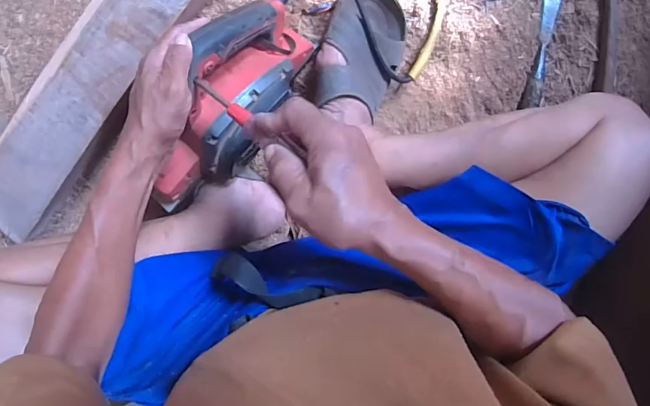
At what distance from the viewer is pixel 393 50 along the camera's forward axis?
57.8 centimetres

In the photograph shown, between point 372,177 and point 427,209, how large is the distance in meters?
0.149

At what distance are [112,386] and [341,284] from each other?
261 millimetres

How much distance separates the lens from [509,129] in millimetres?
468

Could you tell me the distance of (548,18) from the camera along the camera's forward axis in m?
0.609

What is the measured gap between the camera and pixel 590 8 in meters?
0.600

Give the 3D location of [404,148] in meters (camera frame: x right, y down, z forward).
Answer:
(0.091, -0.058, 0.515)

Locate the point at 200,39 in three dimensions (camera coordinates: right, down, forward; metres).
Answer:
(-0.114, -0.154, 0.406)

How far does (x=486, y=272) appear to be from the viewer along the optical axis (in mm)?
349

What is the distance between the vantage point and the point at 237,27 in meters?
0.427

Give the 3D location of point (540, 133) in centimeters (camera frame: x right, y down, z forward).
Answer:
(23.3, -6.3, 45.1)

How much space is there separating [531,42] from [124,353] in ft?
2.165

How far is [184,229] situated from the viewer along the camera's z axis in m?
0.520

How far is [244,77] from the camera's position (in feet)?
1.588

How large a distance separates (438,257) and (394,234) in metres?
0.039

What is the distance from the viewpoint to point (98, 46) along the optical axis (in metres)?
0.464
